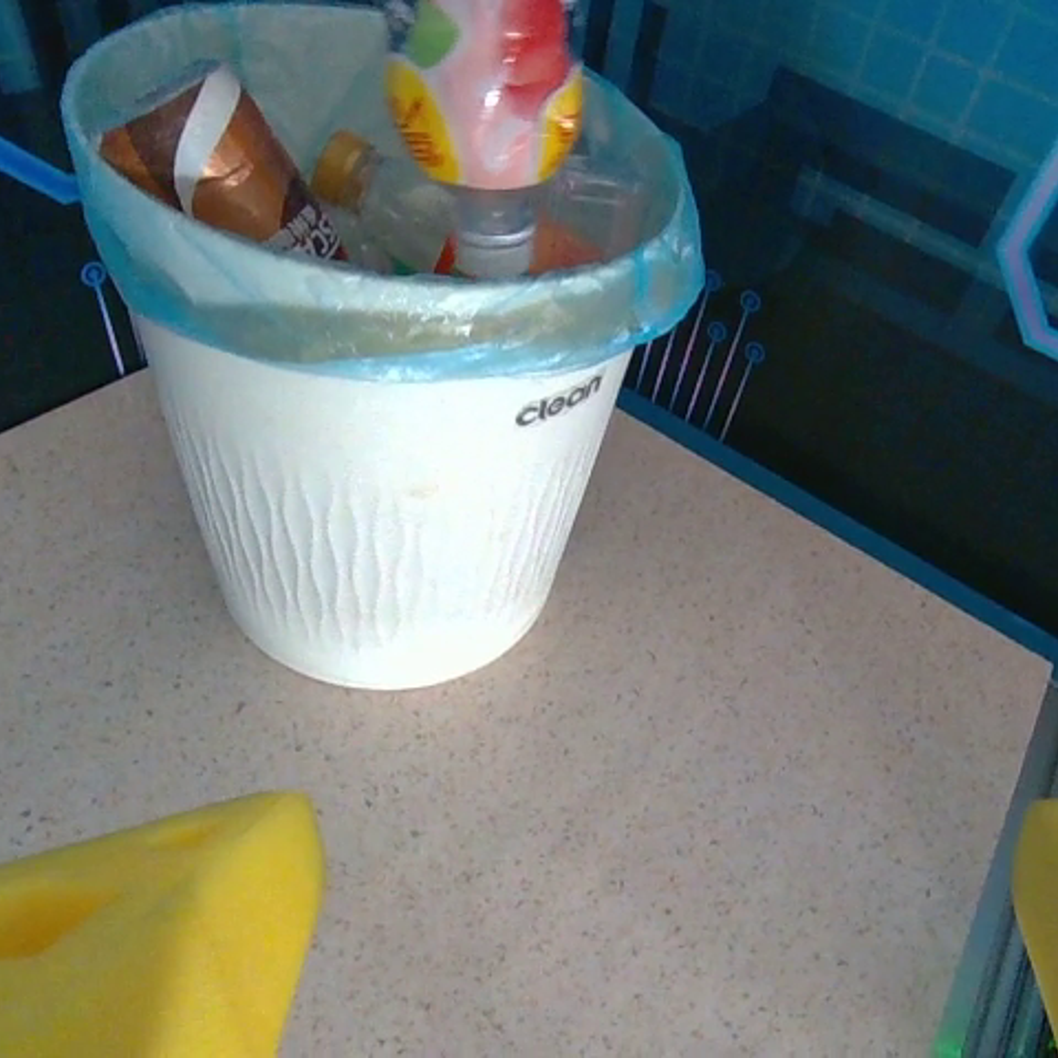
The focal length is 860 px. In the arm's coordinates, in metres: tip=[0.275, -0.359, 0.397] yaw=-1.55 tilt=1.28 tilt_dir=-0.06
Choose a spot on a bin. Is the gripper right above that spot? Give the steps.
Bin: at (389, 488)
Going straight down, the gripper lands: below the image
Offset right in the image ≈ -0.080 m
Offset up in the image ≈ 0.240 m
Image right, in the arm's axes = (cos(yaw), sin(yaw)) = (cos(-1.55), sin(-1.55)) = (0.021, -1.000)
Image up, in the arm's axes = (-sin(yaw), cos(yaw)) = (1.000, 0.021)
Move = offset right × image right + offset up × image up = -0.080 × (0.021, -1.000) + 0.240 × (1.000, 0.021) = (0.238, 0.085) m
New position = tip + move = (0.275, -0.359) + (0.238, 0.085) = (0.513, -0.274) m
Distance to move = √(0.238² + 0.085²) = 0.253 m
Lined up (within 0.02 m)? 0.253 ≥ 0.02, so no
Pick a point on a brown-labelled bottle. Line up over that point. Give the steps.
Brown-labelled bottle: at (201, 155)
Going straight down, the gripper lands: below the image
Offset right in the image ≈ -0.157 m
Offset up in the image ≈ 0.271 m
Image right, in the arm's axes = (cos(yaw), sin(yaw)) = (cos(-1.55), sin(-1.55)) = (0.021, -1.000)
Image up, in the arm's axes = (-sin(yaw), cos(yaw)) = (1.000, 0.021)
Move = offset right × image right + offset up × image up = -0.157 × (0.021, -1.000) + 0.271 × (1.000, 0.021) = (0.268, 0.163) m
New position = tip + move = (0.275, -0.359) + (0.268, 0.163) = (0.543, -0.196) m
Distance to move = √(0.268² + 0.163²) = 0.314 m
Lined up before the move (within 0.02 m)? 0.314 ≥ 0.02, so no
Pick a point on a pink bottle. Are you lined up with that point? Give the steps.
Pink bottle: at (488, 100)
Going straight down, the gripper lands: below the image
Offset right in the image ≈ -0.057 m
Offset up in the image ≈ 0.262 m
Image right, in the arm's axes = (cos(yaw), sin(yaw)) = (cos(-1.55), sin(-1.55)) = (0.021, -1.000)
Image up, in the arm's axes = (-sin(yaw), cos(yaw)) = (1.000, 0.021)
Move = offset right × image right + offset up × image up = -0.057 × (0.021, -1.000) + 0.262 × (1.000, 0.021) = (0.261, 0.063) m
New position = tip + move = (0.275, -0.359) + (0.261, 0.063) = (0.536, -0.296) m
Distance to move = √(0.261² + 0.063²) = 0.268 m
Lined up (within 0.02 m)? 0.268 ≥ 0.02, so no
